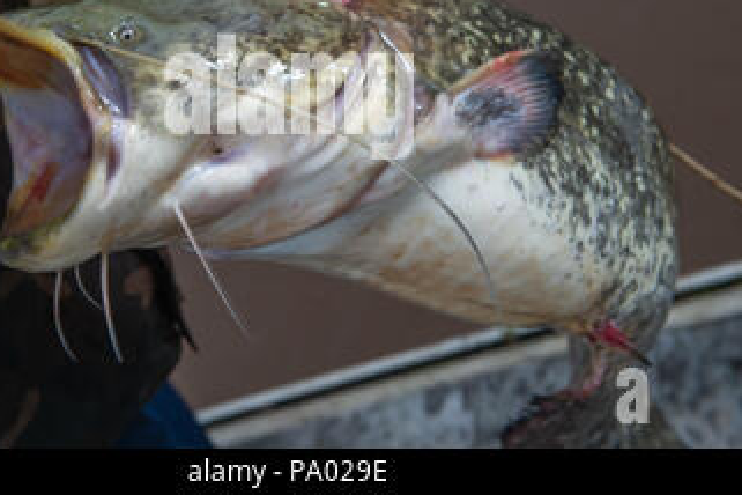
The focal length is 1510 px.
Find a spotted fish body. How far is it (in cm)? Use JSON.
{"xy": [340, 200], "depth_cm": 87.3}
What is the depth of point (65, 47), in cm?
78.4
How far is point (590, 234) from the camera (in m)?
1.020
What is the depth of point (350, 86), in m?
0.856
